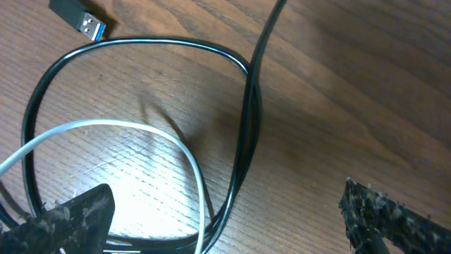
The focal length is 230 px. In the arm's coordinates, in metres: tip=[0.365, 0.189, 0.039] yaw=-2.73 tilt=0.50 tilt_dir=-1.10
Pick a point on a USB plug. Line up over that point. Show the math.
USB plug: pixel (91, 31)
Where the gripper would land: (226, 188)
Gap right in the picture: about -0.079 m
Gap up in the picture: about 0.093 m
Picture right, in the arm's axes = (cos(yaw), sin(yaw)) = (cos(-2.73), sin(-2.73)) = (-0.916, -0.400)
Picture up, in the arm's axes = (-sin(yaw), cos(yaw)) = (0.400, -0.916)
Move = gap right * picture right + gap up * picture up = -0.079 * (-0.916, -0.400) + 0.093 * (0.400, -0.916) = (0.110, -0.054) m
New position = tip + move = (0.365, 0.189) + (0.110, -0.054) = (0.475, 0.135) m
Distance to move = sqrt(0.110^2 + (-0.054)^2) = 0.123 m
Lined up to begin with (within 0.02 m)? 0.123 >= 0.02, so no
